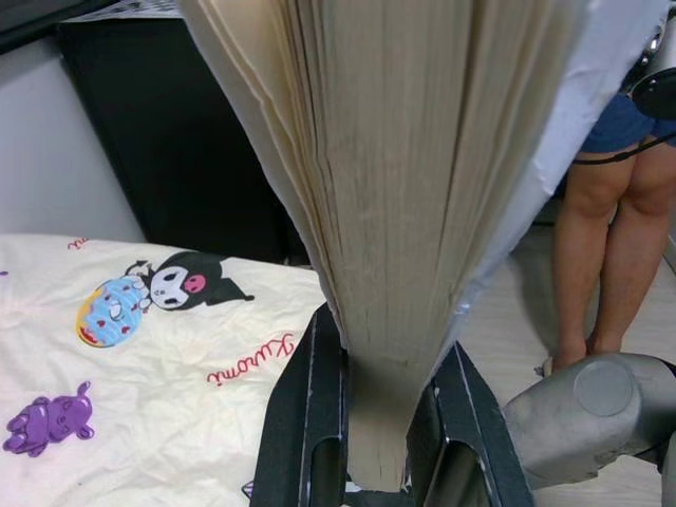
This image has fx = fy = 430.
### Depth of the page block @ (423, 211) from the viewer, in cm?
approximately 6 cm

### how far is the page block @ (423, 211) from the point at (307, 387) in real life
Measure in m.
approximately 0.04 m

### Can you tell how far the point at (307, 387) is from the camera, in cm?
approximately 7 cm

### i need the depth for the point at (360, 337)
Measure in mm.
approximately 72 mm

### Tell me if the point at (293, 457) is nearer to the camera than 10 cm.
yes

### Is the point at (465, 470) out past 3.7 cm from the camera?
yes

